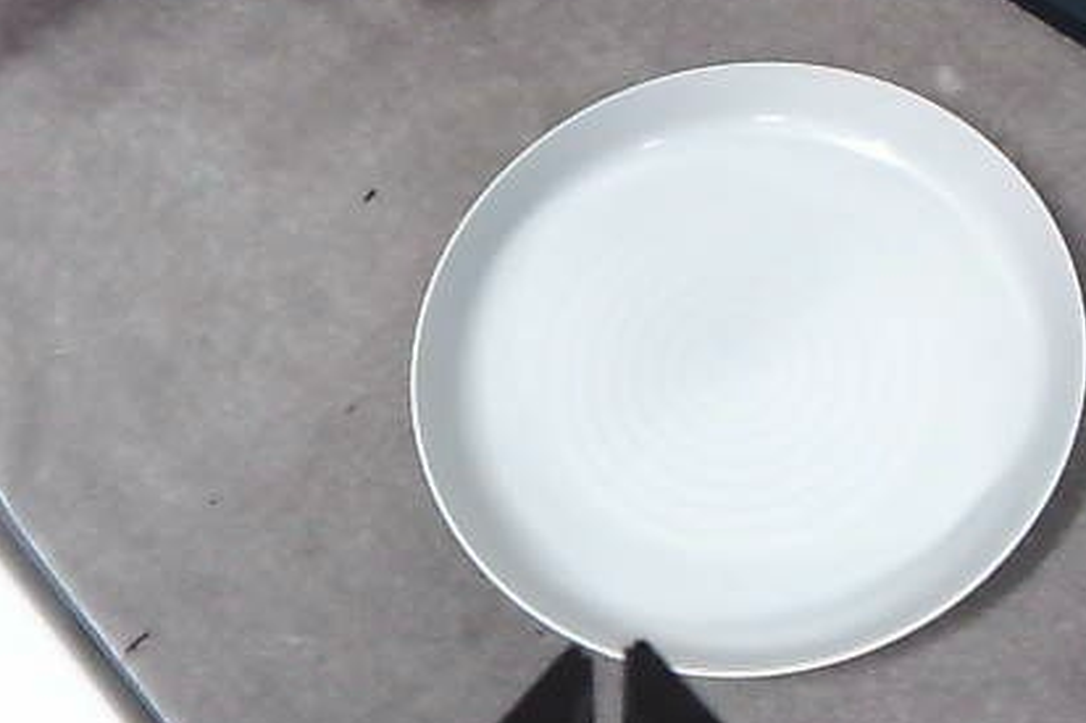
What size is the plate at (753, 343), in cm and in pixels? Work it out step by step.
True span ≈ 18.5 cm
Edge pixels: (414, 369), (1084, 369)
Span in pixels = 1084 - 414 = 670 px
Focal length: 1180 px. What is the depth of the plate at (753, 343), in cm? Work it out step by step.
Depth = focal length · true span / span in pixels = 1180 · 18.5 / 670 = 32.6 cm
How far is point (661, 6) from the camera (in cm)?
39.9
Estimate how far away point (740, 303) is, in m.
0.348
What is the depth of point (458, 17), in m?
0.416
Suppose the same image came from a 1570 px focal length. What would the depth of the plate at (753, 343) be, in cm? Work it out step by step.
Depth = focal length · true span / span in pixels = 1570 · 18.5 / 670 = 43.4 cm
